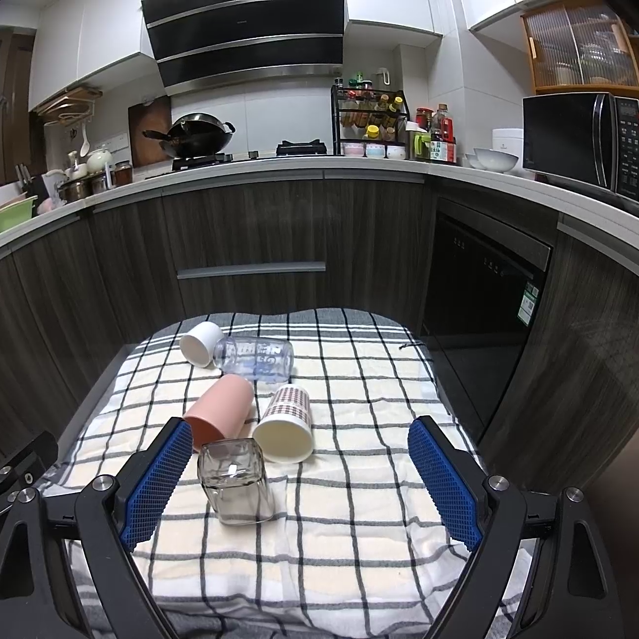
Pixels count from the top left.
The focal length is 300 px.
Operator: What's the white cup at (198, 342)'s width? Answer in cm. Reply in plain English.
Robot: Approximately 6.0 cm.
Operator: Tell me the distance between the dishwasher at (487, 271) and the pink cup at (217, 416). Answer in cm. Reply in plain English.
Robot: The distance is about 69.2 cm.
